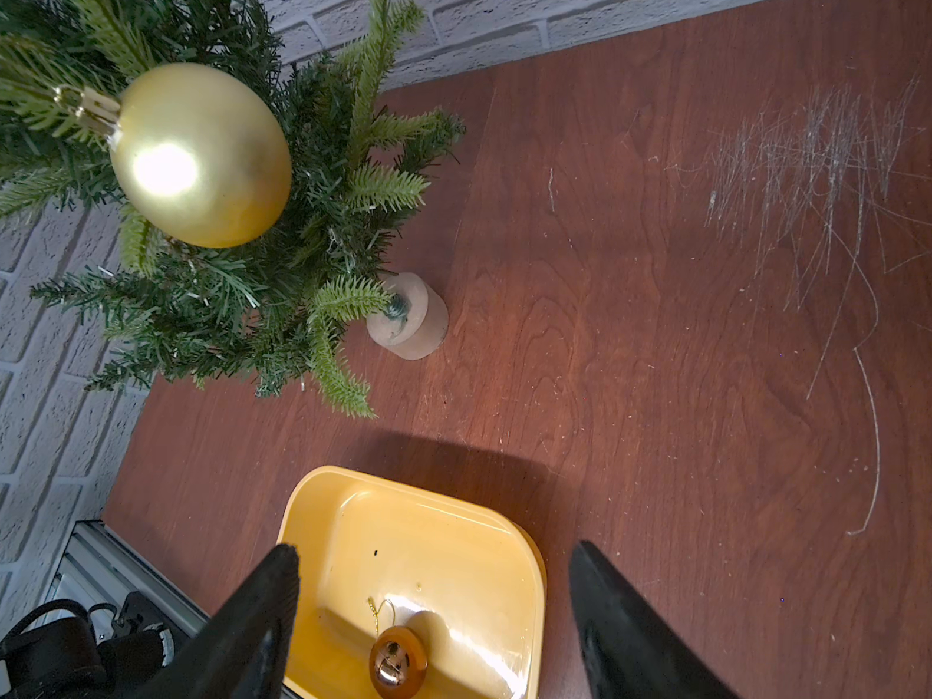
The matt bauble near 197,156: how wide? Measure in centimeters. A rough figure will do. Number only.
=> 5
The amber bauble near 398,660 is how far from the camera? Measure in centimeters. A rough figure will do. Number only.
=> 32
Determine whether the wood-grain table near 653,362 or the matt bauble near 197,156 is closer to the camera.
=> matt bauble
